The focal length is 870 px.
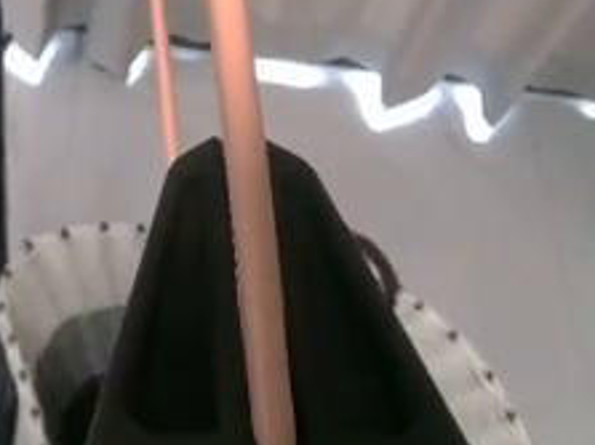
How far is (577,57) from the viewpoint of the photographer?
5.082 ft

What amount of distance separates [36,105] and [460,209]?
0.712 meters

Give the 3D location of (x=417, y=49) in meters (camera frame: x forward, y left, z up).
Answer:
(1.416, -0.187, 0.280)

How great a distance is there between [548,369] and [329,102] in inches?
21.52

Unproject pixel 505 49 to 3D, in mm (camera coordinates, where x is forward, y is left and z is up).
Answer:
(1456, -332, 285)

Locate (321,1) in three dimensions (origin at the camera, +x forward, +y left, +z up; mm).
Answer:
(1377, -34, 354)

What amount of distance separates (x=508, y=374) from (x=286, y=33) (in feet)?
2.093

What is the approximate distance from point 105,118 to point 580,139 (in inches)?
33.23

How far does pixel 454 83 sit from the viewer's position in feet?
5.138

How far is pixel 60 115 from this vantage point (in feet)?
4.376

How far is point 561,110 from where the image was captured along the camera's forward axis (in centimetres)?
162.8

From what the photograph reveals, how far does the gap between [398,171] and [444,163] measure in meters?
0.086

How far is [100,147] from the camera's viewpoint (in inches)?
52.02

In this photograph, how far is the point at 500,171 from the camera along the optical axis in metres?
1.525

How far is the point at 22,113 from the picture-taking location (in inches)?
51.82

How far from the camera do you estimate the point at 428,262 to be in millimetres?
1393

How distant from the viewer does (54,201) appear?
49.23 inches

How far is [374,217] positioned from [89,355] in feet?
2.012
